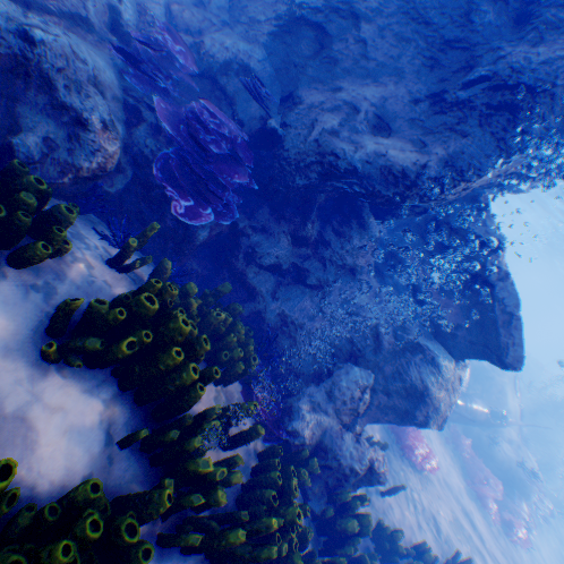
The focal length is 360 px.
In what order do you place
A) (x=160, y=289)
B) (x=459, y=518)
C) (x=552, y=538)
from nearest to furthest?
(x=160, y=289)
(x=459, y=518)
(x=552, y=538)

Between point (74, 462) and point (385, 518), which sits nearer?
point (74, 462)

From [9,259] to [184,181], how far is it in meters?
2.71

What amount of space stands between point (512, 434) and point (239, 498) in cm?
2010

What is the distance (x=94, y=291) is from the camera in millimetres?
3814

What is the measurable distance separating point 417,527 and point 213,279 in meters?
7.36

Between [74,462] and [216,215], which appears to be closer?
[74,462]

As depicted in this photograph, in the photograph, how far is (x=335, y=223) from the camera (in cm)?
681

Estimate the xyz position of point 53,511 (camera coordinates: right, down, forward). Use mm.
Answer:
(-1422, 1422, 2453)

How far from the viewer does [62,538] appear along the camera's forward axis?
2.37 m

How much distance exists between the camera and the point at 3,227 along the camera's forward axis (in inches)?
125

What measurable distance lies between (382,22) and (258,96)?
2.63m

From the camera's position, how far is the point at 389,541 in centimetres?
698

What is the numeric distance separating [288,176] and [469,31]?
3.97 meters

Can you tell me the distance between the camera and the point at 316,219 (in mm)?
6647

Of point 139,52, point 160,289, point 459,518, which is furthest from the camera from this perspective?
point 459,518

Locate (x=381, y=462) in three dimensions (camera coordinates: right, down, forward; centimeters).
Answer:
(164, 294, 616)

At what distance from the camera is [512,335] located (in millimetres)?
6487

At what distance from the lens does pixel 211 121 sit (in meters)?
5.21

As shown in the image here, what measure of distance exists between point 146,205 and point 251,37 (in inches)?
173

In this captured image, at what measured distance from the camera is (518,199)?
37578mm

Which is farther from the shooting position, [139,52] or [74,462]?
[139,52]

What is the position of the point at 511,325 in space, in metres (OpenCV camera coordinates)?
(4.16, 0.77, 6.48)
